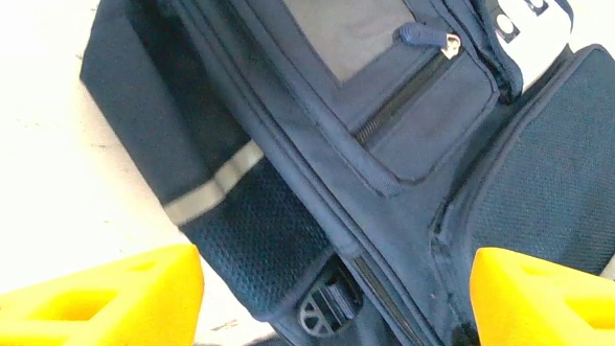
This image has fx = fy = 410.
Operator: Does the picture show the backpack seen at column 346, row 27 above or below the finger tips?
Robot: Above
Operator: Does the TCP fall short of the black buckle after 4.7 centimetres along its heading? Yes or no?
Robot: Yes
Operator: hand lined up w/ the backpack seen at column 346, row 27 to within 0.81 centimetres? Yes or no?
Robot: No
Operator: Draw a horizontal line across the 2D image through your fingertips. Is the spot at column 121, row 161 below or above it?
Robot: Above
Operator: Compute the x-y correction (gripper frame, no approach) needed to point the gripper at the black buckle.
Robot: Left 0.4 centimetres; down 11.1 centimetres
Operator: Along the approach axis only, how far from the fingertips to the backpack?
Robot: 14.7 centimetres
